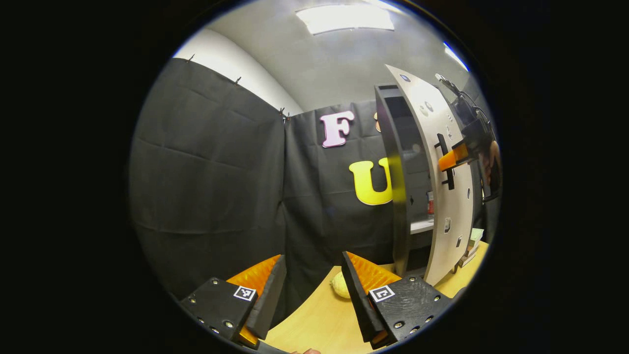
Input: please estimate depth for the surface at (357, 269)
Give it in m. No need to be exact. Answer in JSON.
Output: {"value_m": 0.11}
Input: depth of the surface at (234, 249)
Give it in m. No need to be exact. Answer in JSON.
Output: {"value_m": 0.70}
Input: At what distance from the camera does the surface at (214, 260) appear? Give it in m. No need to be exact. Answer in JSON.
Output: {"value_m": 0.57}
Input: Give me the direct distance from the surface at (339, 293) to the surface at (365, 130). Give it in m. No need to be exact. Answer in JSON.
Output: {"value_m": 1.12}
